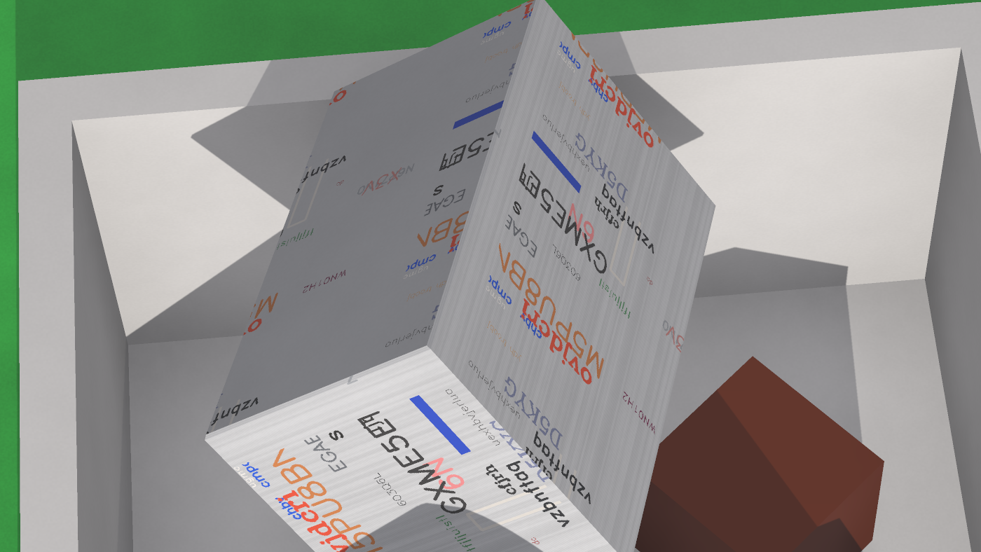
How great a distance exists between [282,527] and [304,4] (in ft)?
0.599

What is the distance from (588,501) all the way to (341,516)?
6.0cm

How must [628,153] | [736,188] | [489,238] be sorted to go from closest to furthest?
[489,238] < [628,153] < [736,188]

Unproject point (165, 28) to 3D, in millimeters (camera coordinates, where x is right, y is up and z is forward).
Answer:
(-100, 76, 1020)

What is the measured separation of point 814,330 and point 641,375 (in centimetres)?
16.2

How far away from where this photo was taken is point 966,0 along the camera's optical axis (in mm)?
1016

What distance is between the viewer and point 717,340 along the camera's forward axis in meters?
0.953

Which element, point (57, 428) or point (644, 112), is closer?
point (57, 428)

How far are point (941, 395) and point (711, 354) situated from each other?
0.218 ft

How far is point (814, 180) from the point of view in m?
0.911

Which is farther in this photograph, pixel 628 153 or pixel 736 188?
pixel 736 188

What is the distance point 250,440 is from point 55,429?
0.222ft

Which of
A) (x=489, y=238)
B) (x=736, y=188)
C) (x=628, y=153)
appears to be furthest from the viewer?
(x=736, y=188)

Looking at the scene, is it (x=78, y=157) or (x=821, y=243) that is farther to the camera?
(x=821, y=243)

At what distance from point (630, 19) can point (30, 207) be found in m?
0.243

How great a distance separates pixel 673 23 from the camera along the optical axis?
1.015 m

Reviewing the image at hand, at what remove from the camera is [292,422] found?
760 mm

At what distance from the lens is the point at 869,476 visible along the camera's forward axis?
34.52 inches

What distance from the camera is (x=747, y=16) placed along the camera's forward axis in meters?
1.016

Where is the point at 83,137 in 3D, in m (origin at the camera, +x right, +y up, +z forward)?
(-0.107, 0.036, 0.865)

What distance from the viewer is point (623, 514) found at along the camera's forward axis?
775mm

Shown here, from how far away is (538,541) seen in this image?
77.0 centimetres

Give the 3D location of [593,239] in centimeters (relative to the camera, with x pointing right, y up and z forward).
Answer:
(2.5, 0.9, 80.5)
